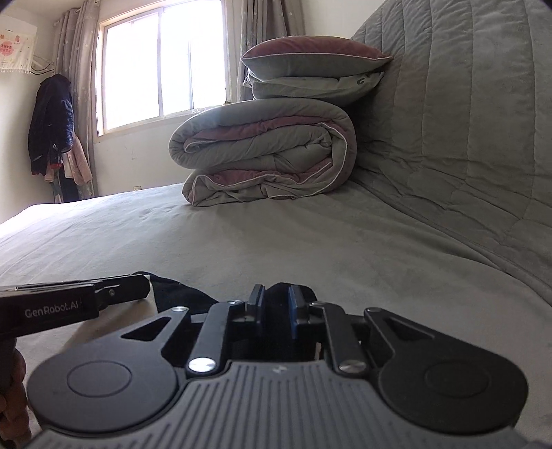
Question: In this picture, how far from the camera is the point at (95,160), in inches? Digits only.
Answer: 78.5

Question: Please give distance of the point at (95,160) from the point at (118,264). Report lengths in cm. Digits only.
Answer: 234.9

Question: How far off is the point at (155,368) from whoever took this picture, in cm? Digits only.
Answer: 5.2

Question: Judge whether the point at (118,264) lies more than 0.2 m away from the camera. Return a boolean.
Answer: True

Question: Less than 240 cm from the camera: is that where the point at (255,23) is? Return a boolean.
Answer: True

